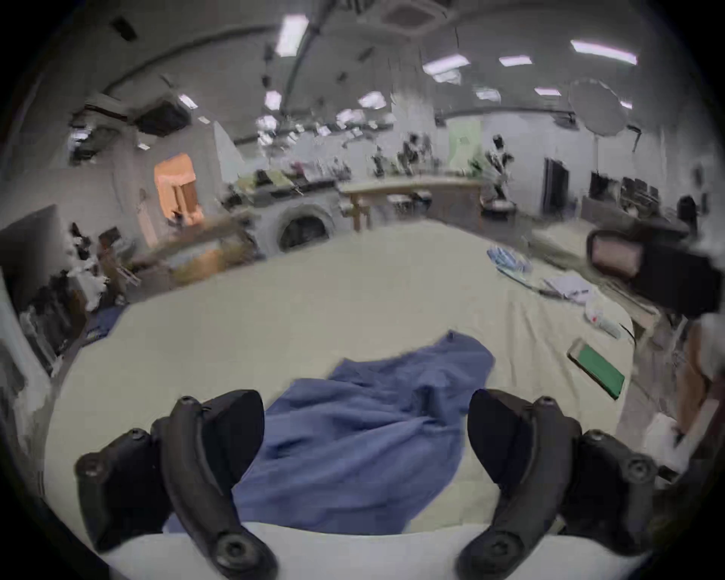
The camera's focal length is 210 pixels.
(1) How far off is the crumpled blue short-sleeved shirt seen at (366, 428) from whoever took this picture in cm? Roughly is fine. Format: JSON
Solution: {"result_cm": 26}
